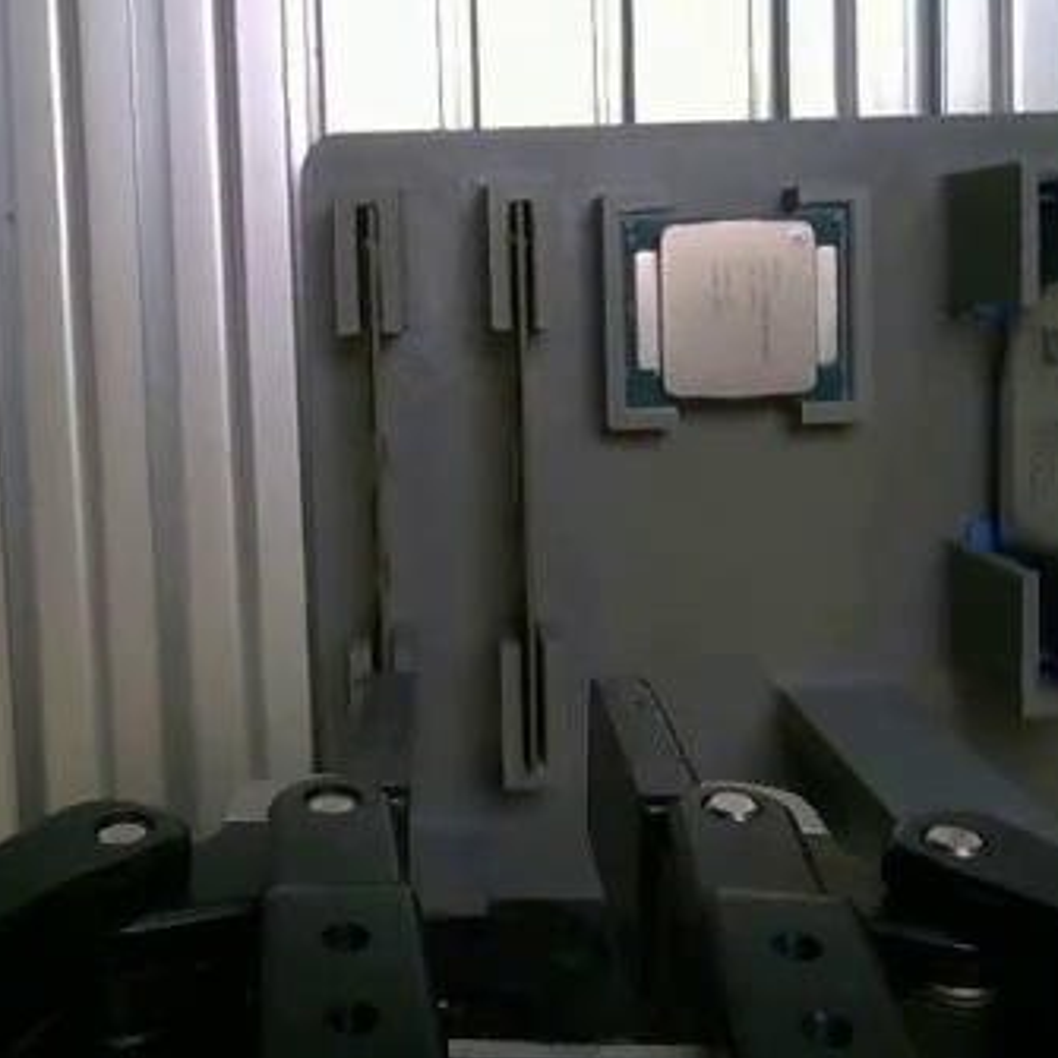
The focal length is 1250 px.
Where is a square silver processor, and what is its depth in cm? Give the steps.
Location: (737, 279)
Endpoints: (735, 221), (742, 394)
Apparent size = √((742 − 735)² + (394 − 221)²) = 173 px
True size ≈ 4.2 cm
Distance from the camera = focal length × true size / apparent size = 1250 × 4.2 / 173 = 30.3 cm
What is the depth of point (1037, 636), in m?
0.278
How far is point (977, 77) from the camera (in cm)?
31.6
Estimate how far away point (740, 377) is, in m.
0.299
